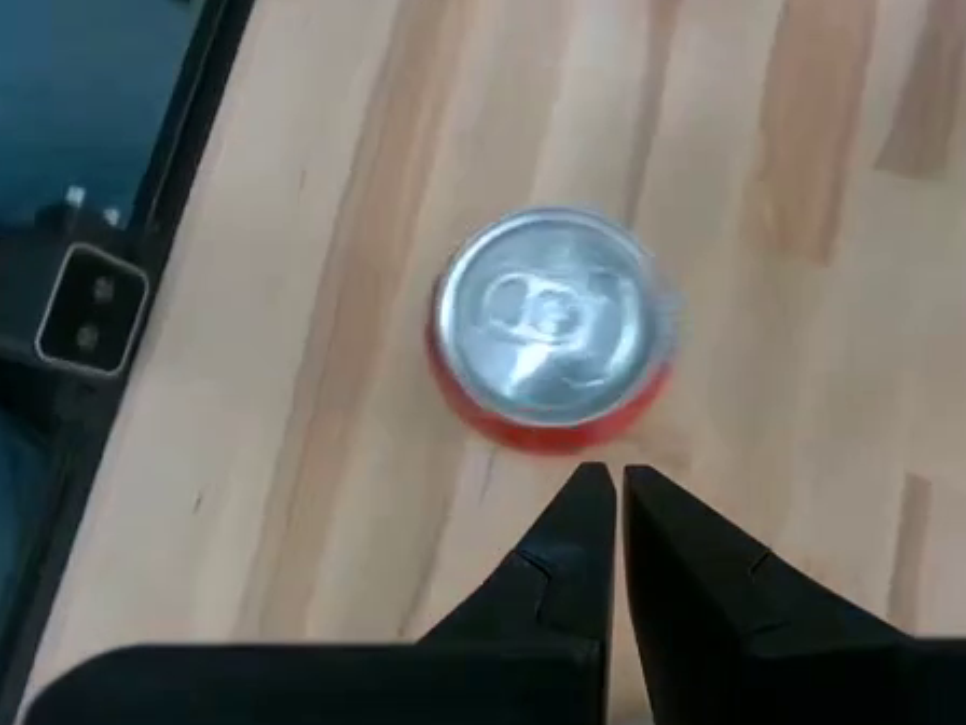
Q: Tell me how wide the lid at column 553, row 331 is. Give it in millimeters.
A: 54 mm
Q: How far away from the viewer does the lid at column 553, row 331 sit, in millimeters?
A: 167 mm
